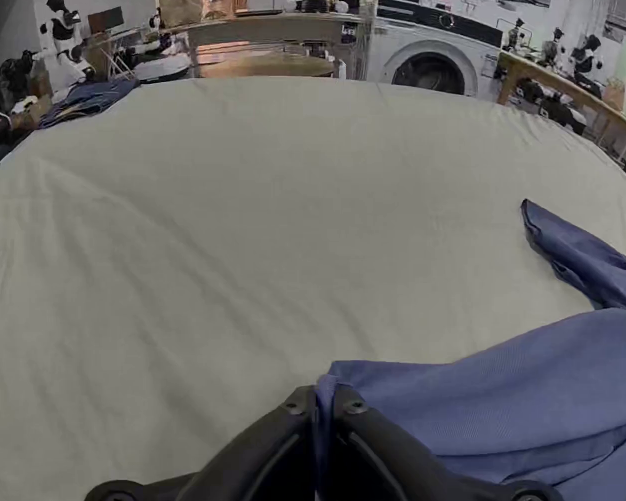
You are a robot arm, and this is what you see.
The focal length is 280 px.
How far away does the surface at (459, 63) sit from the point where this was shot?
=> approx. 96.0 centimeters
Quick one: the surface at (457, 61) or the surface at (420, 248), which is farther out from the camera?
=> the surface at (457, 61)
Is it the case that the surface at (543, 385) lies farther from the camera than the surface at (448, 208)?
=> no
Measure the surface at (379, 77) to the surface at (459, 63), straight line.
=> approx. 36.8 centimeters
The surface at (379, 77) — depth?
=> approx. 106.0 centimeters
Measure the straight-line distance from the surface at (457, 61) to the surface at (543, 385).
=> approx. 130.3 centimeters
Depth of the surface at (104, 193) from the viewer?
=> approx. 29.5 centimeters
